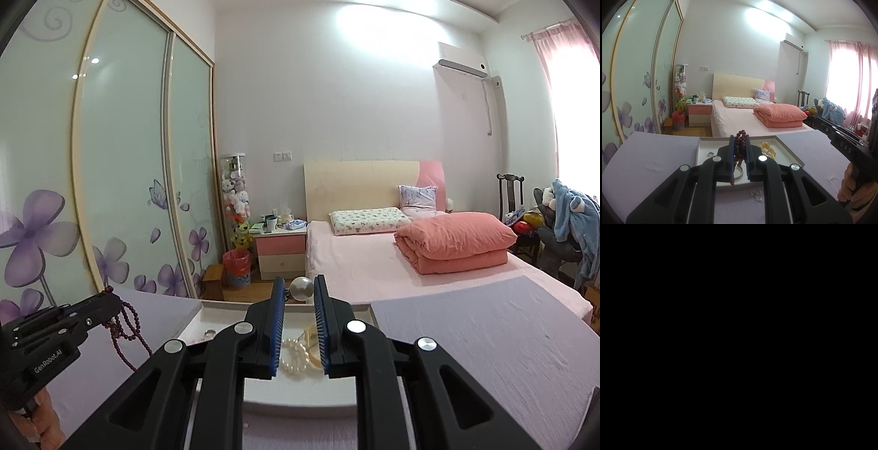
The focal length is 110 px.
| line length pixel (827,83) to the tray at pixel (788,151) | 2.78 m |
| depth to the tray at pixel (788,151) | 0.36 m |
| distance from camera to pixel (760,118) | 1.51 m |
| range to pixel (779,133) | 1.20 m |
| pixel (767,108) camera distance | 1.40 m |
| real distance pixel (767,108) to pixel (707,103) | 1.10 m |
